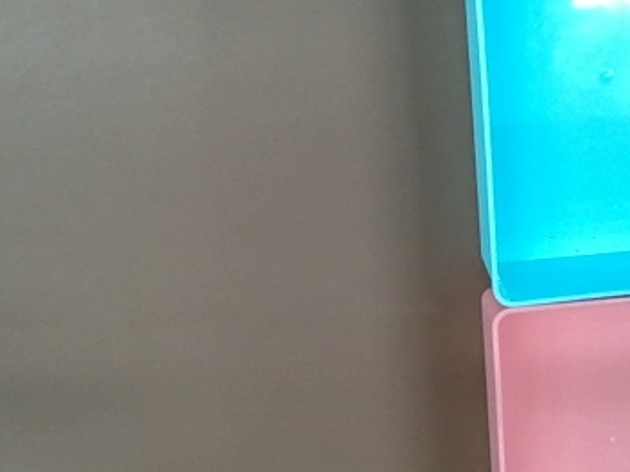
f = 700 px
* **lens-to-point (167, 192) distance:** 602 mm
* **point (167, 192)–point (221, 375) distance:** 170 mm
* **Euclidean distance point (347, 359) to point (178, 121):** 253 mm
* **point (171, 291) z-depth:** 616 mm
